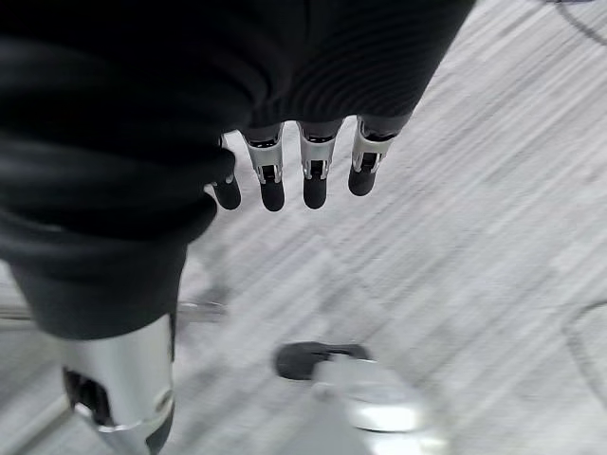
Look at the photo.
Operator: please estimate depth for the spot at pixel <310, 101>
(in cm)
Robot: 8
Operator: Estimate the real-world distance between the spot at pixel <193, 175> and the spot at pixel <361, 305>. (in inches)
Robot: 23
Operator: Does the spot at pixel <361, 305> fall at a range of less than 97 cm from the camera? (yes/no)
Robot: yes
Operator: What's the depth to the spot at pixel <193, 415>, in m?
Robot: 0.56
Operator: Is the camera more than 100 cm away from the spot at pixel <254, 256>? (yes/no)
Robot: no
